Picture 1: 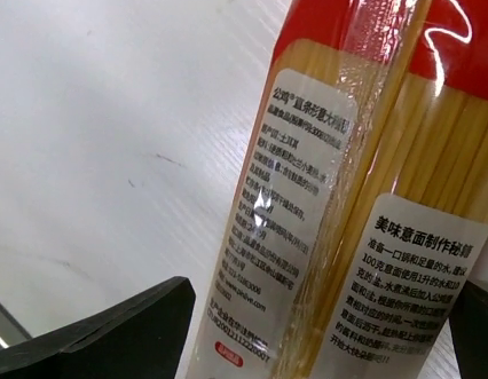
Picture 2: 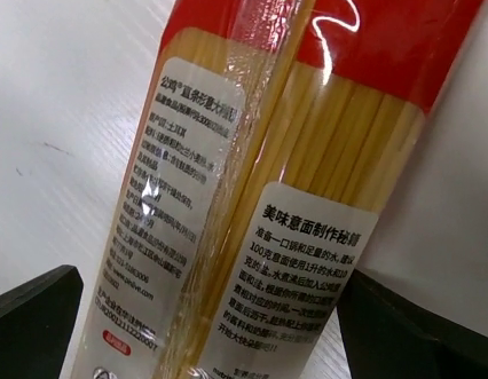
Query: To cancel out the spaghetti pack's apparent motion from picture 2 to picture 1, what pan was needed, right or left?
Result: right
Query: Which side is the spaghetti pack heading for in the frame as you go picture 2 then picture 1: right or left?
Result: right
